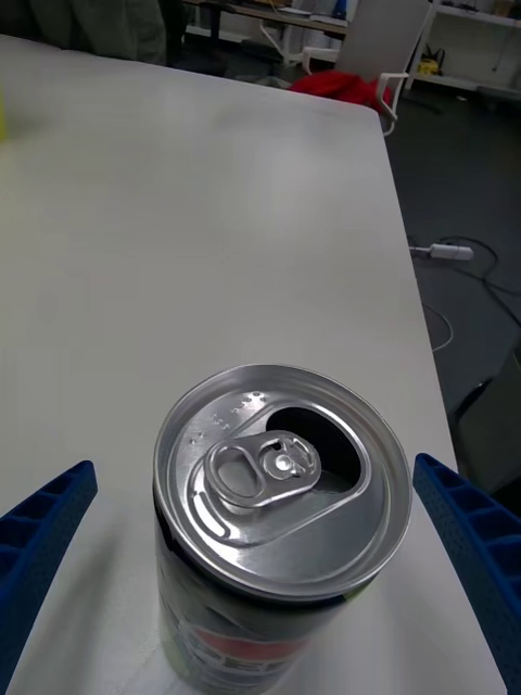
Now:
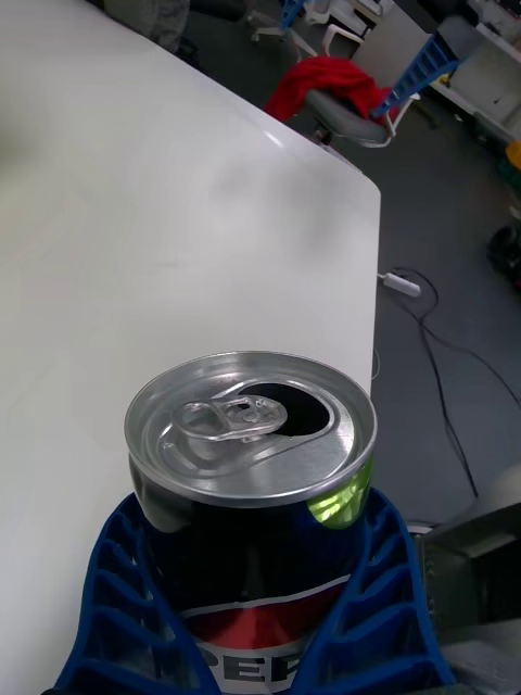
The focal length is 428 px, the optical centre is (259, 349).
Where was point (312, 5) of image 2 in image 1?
[287, 50]
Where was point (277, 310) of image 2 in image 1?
[289, 184]
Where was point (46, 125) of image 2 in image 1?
[57, 111]
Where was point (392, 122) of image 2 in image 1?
[389, 106]
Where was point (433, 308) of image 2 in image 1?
[493, 266]
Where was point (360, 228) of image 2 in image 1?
[362, 133]
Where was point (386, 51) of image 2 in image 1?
[364, 49]
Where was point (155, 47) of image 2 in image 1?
[142, 63]
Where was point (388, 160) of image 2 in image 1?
[401, 152]
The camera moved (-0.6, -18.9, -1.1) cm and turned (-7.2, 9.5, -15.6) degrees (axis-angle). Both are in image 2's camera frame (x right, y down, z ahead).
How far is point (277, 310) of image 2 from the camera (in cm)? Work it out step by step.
Same point in image 1: (289, 184)
Lens distortion: small
With the camera's turn undone = (289, 184) rotated by (7.2, -9.5, 15.6) degrees = (272, 126)
Shift in y = 126 - 310 = -184 px
Pixels from centre = 126 - 349 = -223 px
Depth = (focal length × move down - pixels from centre × move ahead) / shift = (428 × (-18.9) - (-223) × (-1.1)) / (-184) = (-8089.2 - 245.3) / (-184) = -8334.5 / (-184) = 45.3 cm
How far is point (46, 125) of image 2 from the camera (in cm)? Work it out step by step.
Same point in image 1: (57, 111)
Lens distortion: small
With the camera's turn undone = (57, 111) rotated by (7.2, -9.5, 15.6) degrees = (34, -59)
Shift in y = -59 - 125 = -184 px
Pixels from centre = -59 - 349 = -408 px
Depth = (focal length × move down - pixels from centre × move ahead) / shift = (428 × (-18.9) - (-408) × (-1.1)) / (-184) = (-8089.2 - 448.8) / (-184) = -8538 / (-184) = 46.4 cm
